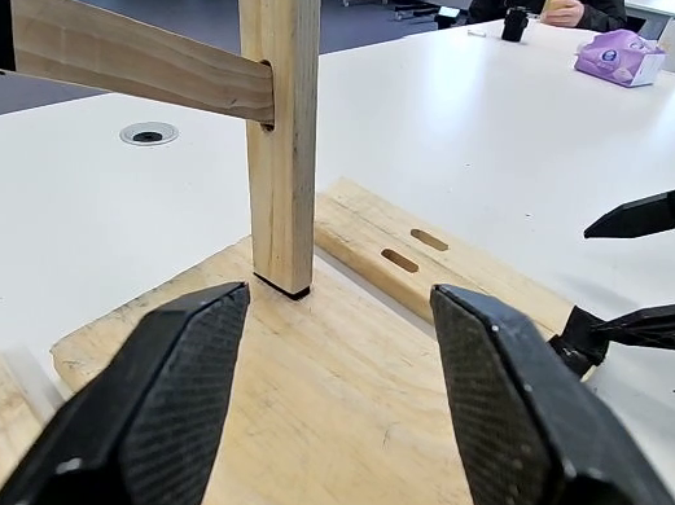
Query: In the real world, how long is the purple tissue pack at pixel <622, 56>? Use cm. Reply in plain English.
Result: I make the purple tissue pack at pixel <622, 56> about 14.6 centimeters.
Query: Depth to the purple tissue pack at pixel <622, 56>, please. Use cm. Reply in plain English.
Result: The depth is 70.1 centimeters.
